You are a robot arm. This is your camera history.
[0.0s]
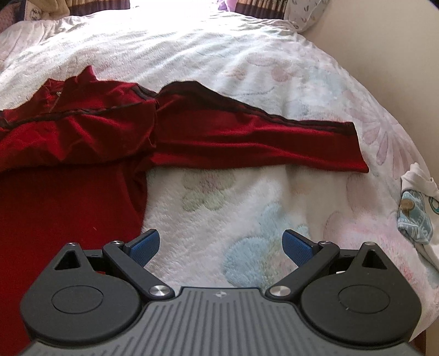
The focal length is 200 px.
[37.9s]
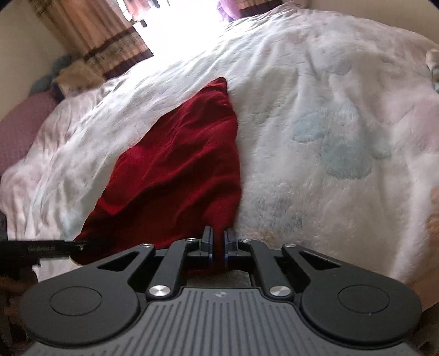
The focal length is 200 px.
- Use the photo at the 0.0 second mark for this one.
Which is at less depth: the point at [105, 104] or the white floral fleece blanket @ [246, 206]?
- the white floral fleece blanket @ [246, 206]
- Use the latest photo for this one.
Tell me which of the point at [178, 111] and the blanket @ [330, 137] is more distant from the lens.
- That would be the point at [178, 111].
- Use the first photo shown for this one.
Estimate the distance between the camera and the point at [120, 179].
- I'd estimate 19.6 centimeters.
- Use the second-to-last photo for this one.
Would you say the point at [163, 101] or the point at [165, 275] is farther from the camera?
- Farther: the point at [163, 101]
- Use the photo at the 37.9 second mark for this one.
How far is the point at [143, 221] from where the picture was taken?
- Approximately 18.4 centimeters.
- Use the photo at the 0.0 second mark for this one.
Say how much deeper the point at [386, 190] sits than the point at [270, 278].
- The point at [386, 190] is 12.0 centimeters farther back.
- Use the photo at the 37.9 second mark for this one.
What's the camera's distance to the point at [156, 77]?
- Depth: 72.2 centimeters.
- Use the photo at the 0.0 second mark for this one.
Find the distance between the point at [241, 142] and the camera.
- Roughly 24.8 centimeters from the viewpoint.
